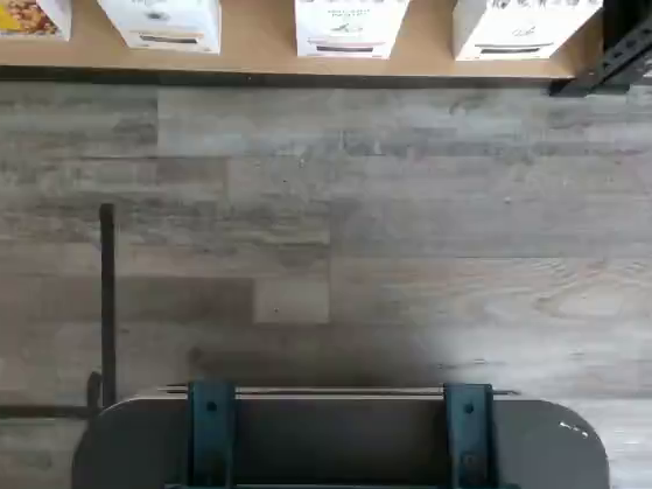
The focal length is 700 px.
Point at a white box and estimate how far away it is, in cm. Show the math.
Location: (492, 29)
Edges: (454, 30), (576, 30)
Span in the image = 576 − 454 = 122 px
Real span ≈ 14.2 cm
Distance = focal length × real span ÷ span in the image = 700 × 14.2 ÷ 122 = 81.5 cm
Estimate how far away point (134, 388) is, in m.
0.993
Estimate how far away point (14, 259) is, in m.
1.002
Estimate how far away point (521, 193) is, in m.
0.988
